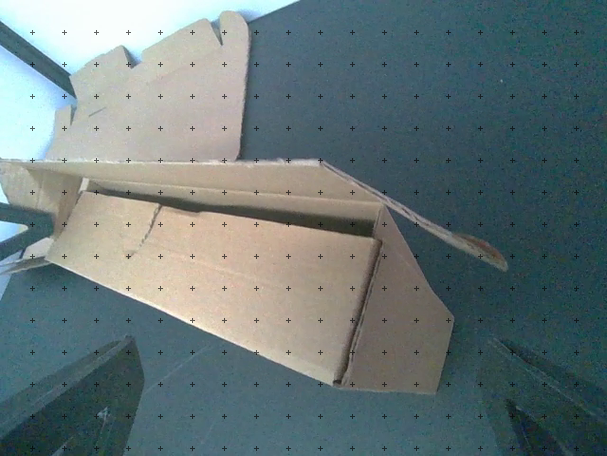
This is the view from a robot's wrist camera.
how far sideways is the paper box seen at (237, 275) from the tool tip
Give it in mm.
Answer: Left 33 mm
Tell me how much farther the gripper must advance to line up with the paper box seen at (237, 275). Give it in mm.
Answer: Around 76 mm
